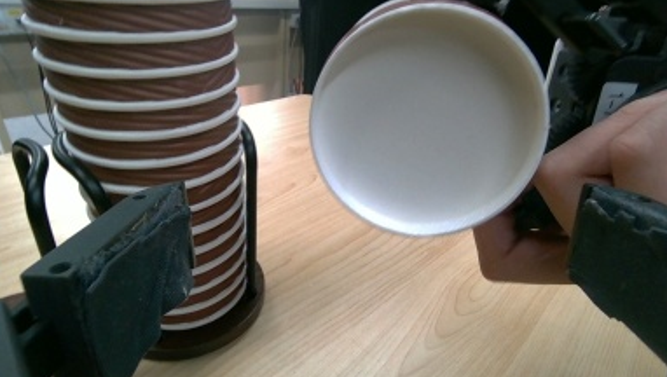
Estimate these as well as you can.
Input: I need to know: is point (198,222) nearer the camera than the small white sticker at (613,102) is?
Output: No.
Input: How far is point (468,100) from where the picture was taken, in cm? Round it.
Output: Approx. 11 centimeters.
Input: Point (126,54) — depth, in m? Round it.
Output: Approx. 0.15 meters.
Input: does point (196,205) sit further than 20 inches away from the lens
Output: No.
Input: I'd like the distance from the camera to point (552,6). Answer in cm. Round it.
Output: Approx. 14 centimeters.
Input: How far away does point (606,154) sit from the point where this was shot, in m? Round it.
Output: Approx. 0.13 meters.
